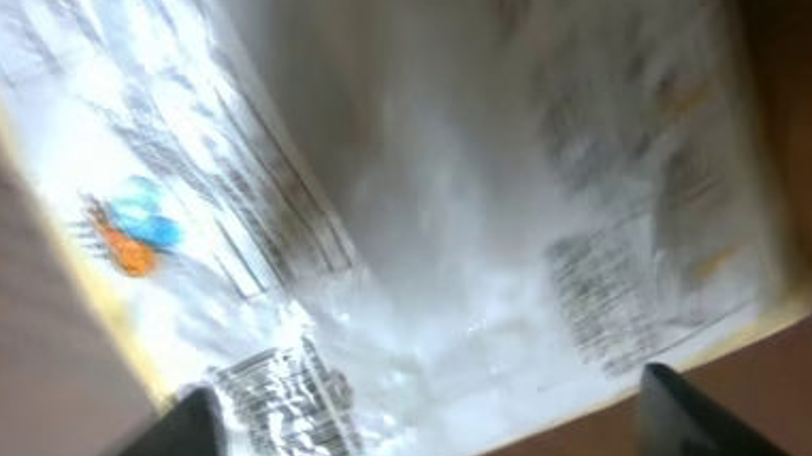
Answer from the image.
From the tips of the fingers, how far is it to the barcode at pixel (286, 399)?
8.4 cm
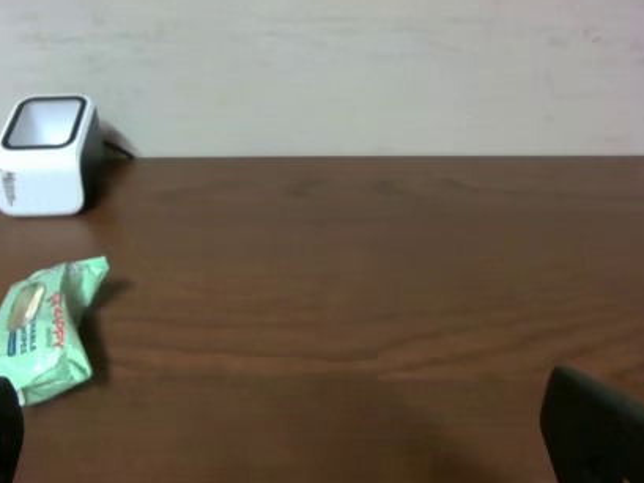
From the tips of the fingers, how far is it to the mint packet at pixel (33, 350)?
24.3 cm
